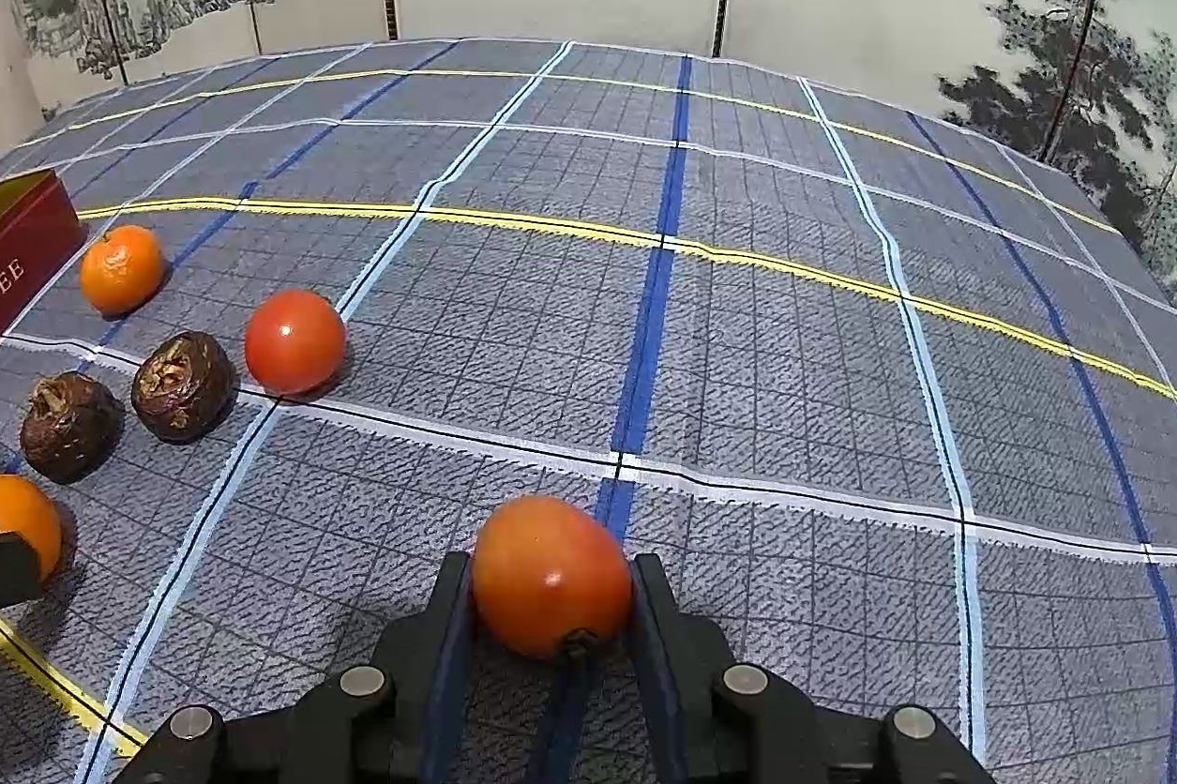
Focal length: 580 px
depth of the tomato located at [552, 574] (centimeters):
10.0
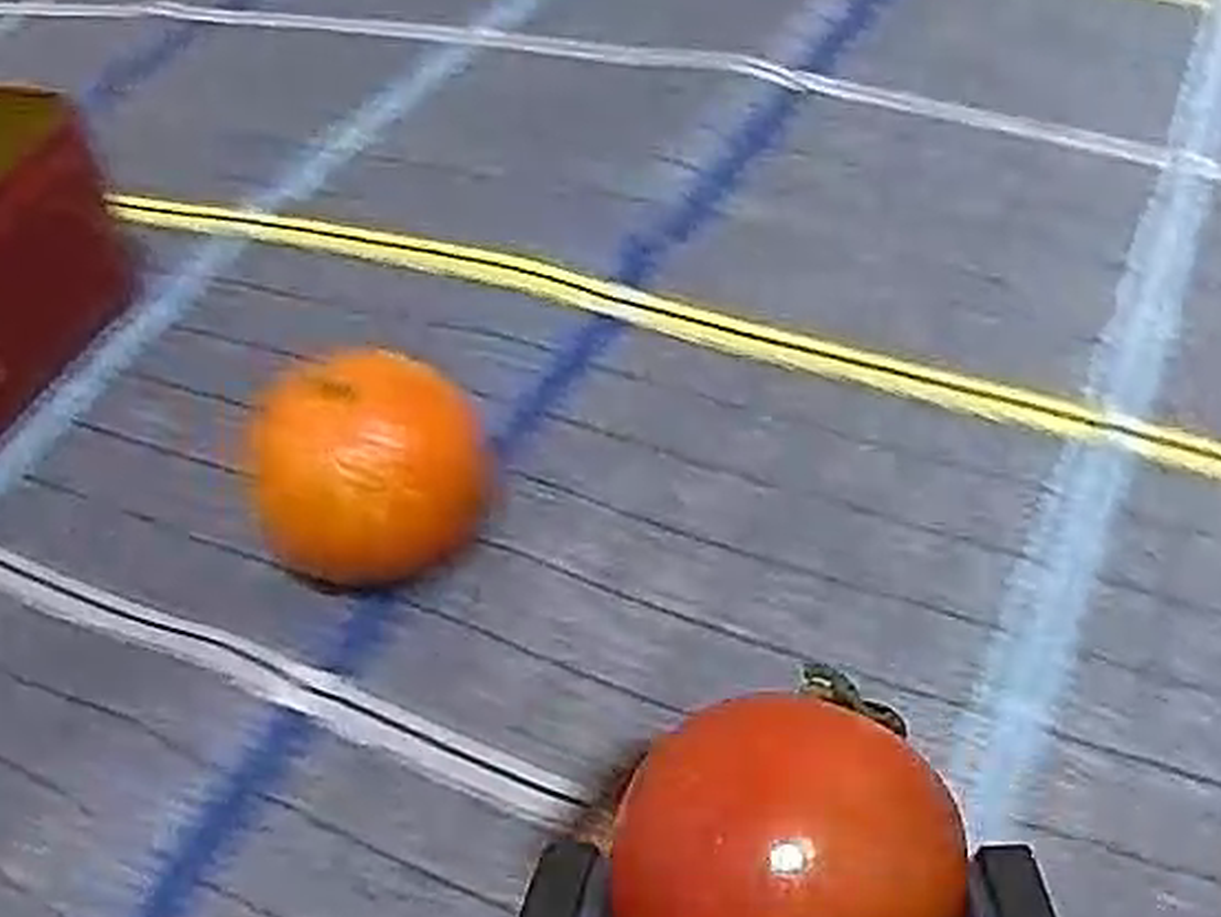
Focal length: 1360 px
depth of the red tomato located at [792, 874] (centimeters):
10.4
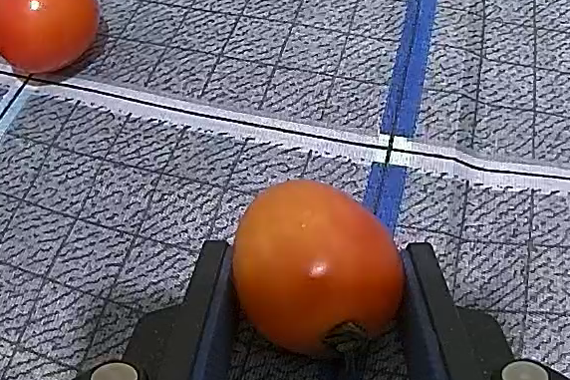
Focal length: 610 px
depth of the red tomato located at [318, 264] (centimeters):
10.0
